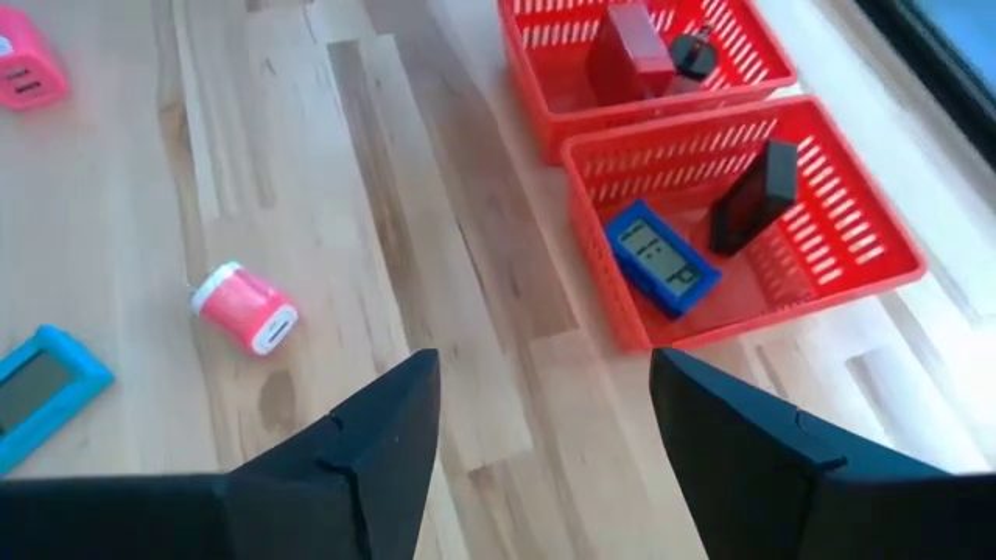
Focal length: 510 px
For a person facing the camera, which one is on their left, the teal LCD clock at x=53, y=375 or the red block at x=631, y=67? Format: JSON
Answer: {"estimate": "the red block"}
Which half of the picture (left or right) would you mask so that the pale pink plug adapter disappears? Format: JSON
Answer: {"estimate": "left"}
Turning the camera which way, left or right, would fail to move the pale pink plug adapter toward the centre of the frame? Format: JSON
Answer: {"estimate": "right"}
